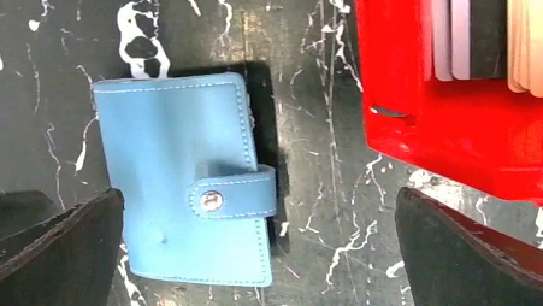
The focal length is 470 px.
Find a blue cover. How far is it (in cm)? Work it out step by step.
Location: (177, 136)
Endpoints: (174, 78), (210, 284)
Apparent span = √((210 - 174)² + (284 - 78)²) = 209 px
Actual span ≈ 10.3 cm
Distance from the camera = focal length × actual span / apparent span = 470 × 10.3 / 209 = 23.2 cm
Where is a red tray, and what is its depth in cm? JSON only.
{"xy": [514, 146], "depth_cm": 13.1}
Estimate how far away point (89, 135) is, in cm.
25.1
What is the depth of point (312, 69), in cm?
20.5
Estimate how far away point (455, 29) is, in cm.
16.3
